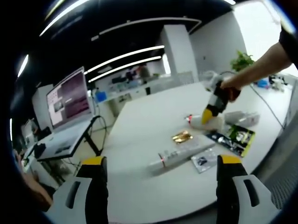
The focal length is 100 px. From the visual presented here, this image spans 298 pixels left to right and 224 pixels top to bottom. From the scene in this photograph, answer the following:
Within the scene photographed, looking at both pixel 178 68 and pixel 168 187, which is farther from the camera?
pixel 178 68

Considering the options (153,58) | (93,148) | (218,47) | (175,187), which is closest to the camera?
(175,187)

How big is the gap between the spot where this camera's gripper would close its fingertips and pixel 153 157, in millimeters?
161

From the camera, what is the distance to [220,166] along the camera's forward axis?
2.85 inches

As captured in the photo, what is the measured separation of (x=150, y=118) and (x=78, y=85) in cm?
41.0

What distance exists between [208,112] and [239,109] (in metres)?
0.25

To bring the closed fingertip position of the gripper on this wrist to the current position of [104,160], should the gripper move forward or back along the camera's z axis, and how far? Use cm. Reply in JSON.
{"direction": "back", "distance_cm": 3.4}

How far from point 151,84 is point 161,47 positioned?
3181 millimetres

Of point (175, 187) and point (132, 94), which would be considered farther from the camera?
point (132, 94)

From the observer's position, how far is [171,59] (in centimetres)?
253.7

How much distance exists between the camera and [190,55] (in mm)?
2422

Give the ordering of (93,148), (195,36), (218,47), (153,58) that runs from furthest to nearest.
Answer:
1. (153,58)
2. (195,36)
3. (218,47)
4. (93,148)

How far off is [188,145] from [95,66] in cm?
499.2

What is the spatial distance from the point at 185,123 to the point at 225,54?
2.77 metres

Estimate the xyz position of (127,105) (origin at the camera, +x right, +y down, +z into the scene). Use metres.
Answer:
(-0.315, -0.099, 0.979)

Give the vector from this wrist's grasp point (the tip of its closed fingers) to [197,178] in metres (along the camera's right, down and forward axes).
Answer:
(0.088, 0.087, 0.047)

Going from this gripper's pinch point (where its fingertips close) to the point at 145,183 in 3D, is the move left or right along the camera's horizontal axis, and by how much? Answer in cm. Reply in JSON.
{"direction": "left", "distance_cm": 2.9}

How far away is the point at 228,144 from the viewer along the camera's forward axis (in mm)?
216

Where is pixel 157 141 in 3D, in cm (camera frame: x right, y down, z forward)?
(-0.3, 9.3, 33.6)

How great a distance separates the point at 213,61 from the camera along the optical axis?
234.4 centimetres

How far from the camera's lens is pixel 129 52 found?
365.0cm

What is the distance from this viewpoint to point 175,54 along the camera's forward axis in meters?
2.35

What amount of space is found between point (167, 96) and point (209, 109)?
0.64 metres

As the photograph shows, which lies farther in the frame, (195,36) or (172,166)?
(195,36)

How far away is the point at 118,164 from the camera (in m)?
0.27

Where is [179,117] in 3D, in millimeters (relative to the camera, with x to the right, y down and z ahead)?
(98, 12, 455)

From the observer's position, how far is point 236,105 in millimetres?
398
